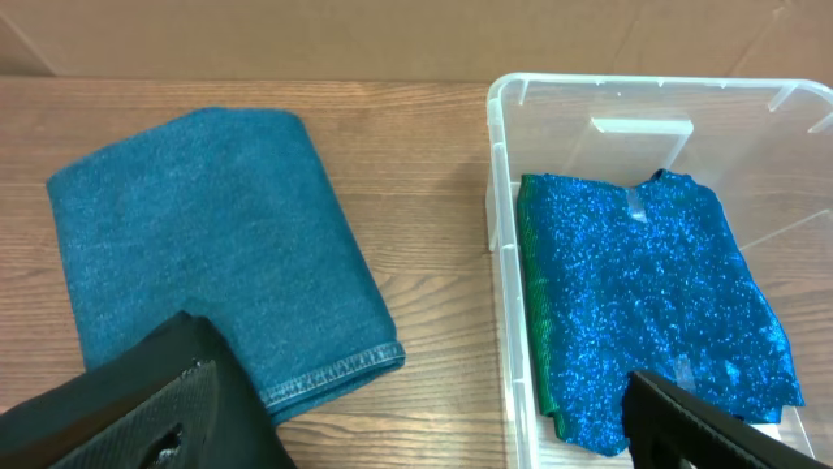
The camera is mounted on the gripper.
the folded teal cloth near (208, 235) sideways correction: left by 0.176 meters
sideways offset of the sparkly blue cloth near (651, 300) from fingertips: right by 0.192 meters
the folded teal cloth near (208, 235) forward offset from the fingertips along the approach axis: 0.246 meters
